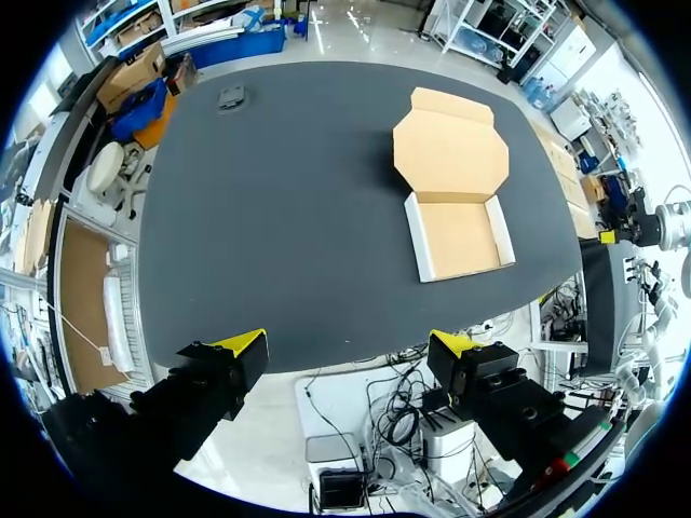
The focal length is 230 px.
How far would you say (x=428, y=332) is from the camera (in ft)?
1.11

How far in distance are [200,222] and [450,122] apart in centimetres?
45.8

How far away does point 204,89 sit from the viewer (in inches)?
15.36

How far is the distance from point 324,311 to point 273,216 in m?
0.17

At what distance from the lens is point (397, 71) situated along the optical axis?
483 mm

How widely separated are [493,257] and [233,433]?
1.35 m

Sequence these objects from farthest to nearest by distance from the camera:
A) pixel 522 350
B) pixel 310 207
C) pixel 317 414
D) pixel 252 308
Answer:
1. pixel 522 350
2. pixel 317 414
3. pixel 310 207
4. pixel 252 308

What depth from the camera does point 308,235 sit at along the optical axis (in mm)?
346

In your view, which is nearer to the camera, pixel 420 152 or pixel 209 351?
pixel 209 351

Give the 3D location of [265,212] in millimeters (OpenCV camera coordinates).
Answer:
(-132, -66, 345)

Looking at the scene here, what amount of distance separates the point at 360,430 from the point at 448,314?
0.88 meters

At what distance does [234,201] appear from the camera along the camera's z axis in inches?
13.43

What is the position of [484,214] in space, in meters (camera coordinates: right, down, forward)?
(0.278, -0.080, 0.401)

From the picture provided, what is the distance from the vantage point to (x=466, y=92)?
1.694ft

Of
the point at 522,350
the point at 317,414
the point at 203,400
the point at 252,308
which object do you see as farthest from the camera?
the point at 522,350

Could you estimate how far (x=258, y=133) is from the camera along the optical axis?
0.38 metres

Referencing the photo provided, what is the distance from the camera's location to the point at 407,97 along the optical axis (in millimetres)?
456

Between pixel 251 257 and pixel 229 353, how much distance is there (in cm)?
27.1

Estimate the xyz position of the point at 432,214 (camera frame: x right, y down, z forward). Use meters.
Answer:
(0.151, -0.070, 0.384)

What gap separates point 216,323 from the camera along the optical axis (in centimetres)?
29.5

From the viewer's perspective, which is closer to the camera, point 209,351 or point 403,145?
point 209,351

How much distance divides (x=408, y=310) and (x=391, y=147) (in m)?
0.30

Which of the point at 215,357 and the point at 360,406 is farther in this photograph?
the point at 360,406
